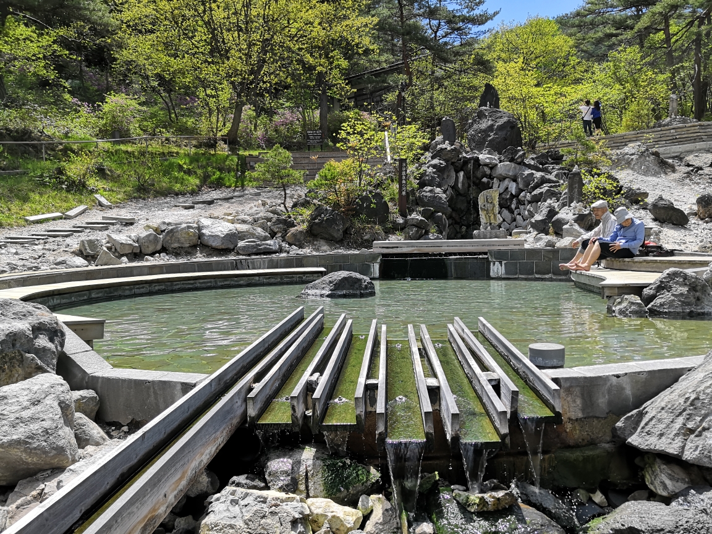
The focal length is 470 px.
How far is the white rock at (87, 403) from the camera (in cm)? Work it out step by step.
Edges: (90, 389), (90, 419)
Real span ≈ 23.5 cm
Span in pixels = 419 - 389 = 30 px
Depth = focal length × real span / span in pixels = 470 × 23.5 / 30 = 368.2 cm
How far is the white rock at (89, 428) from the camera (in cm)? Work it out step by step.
Edges: (75, 437), (108, 437)
Real span ≈ 24.4 cm
Span in pixels = 108 - 75 = 33 px
Depth = focal length × real span / span in pixels = 470 × 24.4 / 33 = 347.5 cm
